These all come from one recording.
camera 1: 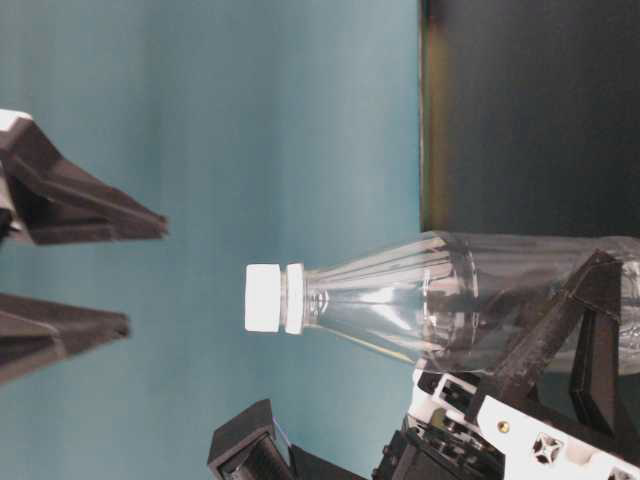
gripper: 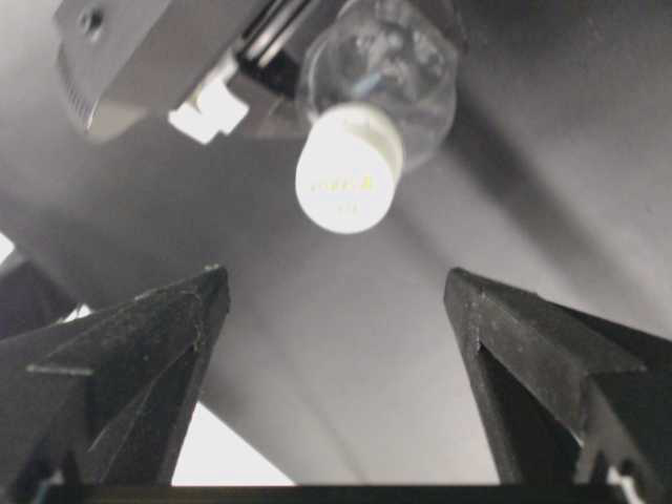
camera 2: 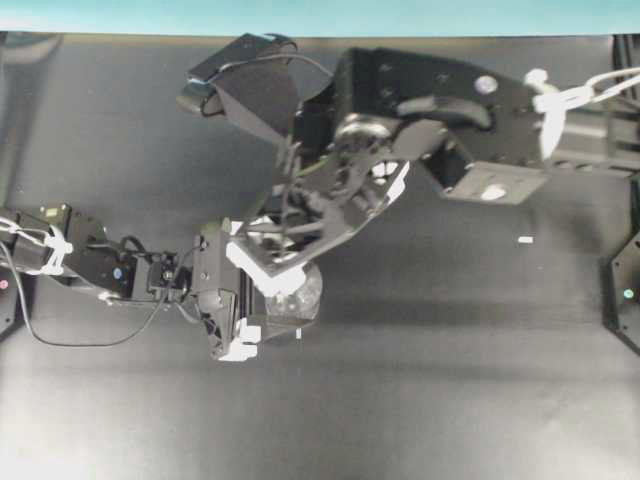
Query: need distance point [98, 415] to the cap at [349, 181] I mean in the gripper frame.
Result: Close to 4.7 in.
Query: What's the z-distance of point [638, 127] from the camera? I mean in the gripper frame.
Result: Depth: 14.4 in.
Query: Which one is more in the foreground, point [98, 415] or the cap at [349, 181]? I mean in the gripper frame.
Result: Point [98, 415] is in front.
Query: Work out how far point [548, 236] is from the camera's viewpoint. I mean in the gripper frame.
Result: I'd estimate 16.0 in.
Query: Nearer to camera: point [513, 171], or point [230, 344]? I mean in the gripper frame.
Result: Going with point [513, 171].
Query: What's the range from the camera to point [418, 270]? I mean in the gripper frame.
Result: Point [418, 270] sits about 17.0 in away.
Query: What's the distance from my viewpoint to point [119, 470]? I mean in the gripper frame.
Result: About 4.5 in.
